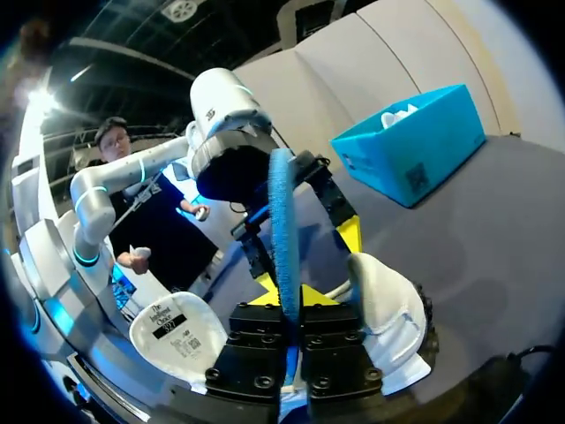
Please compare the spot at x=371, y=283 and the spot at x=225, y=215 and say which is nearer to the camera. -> spot at x=371, y=283
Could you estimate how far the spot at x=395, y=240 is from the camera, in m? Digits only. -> 0.25
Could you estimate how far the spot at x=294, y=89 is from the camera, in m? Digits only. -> 1.40
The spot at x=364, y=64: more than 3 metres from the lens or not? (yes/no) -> no
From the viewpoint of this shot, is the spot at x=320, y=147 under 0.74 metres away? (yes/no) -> no
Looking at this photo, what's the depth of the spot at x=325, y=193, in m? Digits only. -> 0.19
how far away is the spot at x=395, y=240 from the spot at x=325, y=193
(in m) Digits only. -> 0.15
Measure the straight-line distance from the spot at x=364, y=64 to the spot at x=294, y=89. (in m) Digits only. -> 0.74
